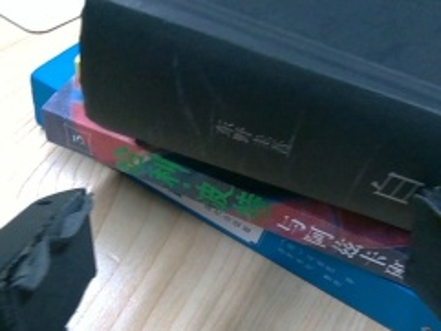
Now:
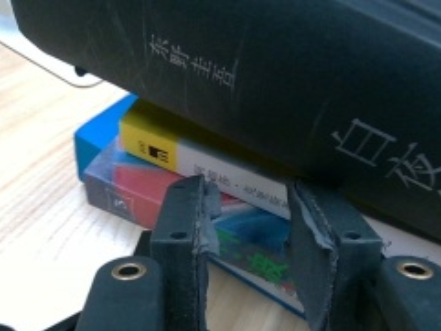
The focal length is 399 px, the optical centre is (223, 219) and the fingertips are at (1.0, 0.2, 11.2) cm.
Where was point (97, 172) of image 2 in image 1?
[55, 108]
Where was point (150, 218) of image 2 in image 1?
[109, 154]
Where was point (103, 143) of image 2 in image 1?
[59, 83]
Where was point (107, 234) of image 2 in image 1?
[66, 174]
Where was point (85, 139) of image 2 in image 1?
[41, 81]
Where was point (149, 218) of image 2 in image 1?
[107, 154]
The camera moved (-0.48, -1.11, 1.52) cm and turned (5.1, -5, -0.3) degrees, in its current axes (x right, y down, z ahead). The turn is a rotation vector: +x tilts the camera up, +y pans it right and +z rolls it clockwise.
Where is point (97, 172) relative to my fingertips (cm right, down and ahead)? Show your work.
Match in image 1: (55, 108)
Lens distortion: small
With the camera's turn undone = (55, 108) rotated by (-5.1, 5, 0.3) degrees = (98, 148)
Shift in y = 148 - 172 = -24 px
Pixels from centre = 148 - 219 = -71 px
Depth = (focal length × move down - pixels from centre × move ahead) / shift = (399 × (-1.11) - (-71) × 1.52) / (-24) = (-442.89 - (-107.92)) / (-24) = -334.97 / (-24) = 14.0 cm
Right of the camera = (x - centre x) × depth / focal length = (97 - 223) × 14.0 / 399 = -4.4 cm
Down from the camera = (y - centre y) × depth / focal length = (172 - 219) × 14.0 / 399 = -1.6 cm
Offset = (right, down, depth) - fingertips = (-4.4, -1.6, 14.0) - (1.0, 0.2, 11.2) = (-5.4, -1.8, 2.8) cm
Would closing now pinch that exact spot? no
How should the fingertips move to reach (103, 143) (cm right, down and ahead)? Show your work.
Match in image 1: (59, 83)
Lens distortion: small, but the shift is too small to rely on once the turn is undone
Estimated depth ≈ 16.4 cm
Right of the camera = (x - centre x) × depth / focal length = (103 - 223) × 16.4 / 399 = -4.9 cm
Down from the camera = (y - centre y) × depth / focal length = (143 - 219) × 16.4 / 399 = -3.1 cm
Offset = (right, down, depth) - fingertips = (-4.9, -3.1, 16.4) - (1.0, 0.2, 11.2) = (-5.9, -3.3, 5.2) cm
Would closing now pinch that exact spot? no
